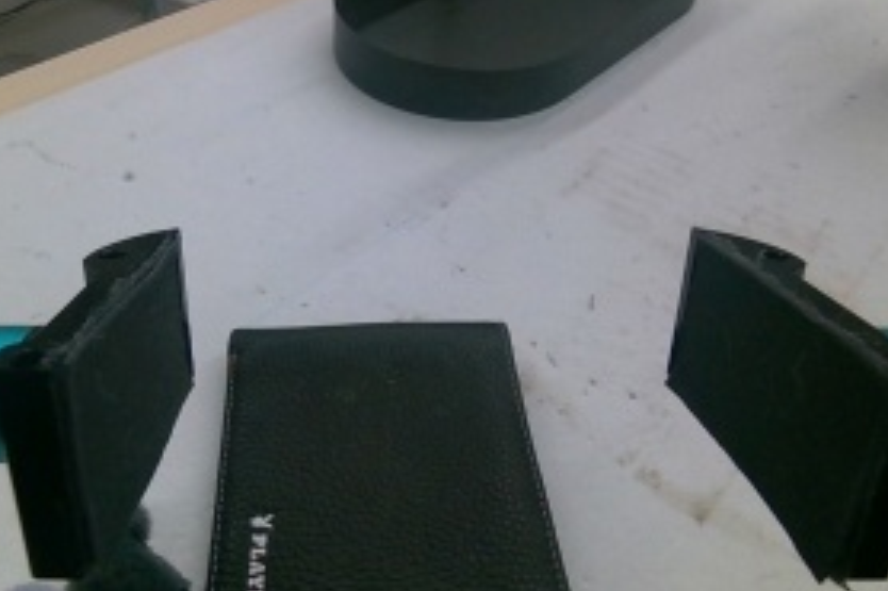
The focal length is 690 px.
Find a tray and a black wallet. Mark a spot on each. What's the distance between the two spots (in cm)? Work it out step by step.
Tray: at (503, 7), depth ~ 45.9 cm
Black wallet: at (388, 544), depth ~ 18.9 cm
Difference in the image plane ~ 26.1 cm
Depth difference = 45.9 - 18.9 = 27.0 cm
Straight-line distance = sqrt(difference in the image plane**2 + depth difference**2) = sqrt(26.1**2 + 27.0**2) = 37.6 cm
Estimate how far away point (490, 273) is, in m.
0.286
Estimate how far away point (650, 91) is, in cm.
39.5
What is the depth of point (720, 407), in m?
0.093
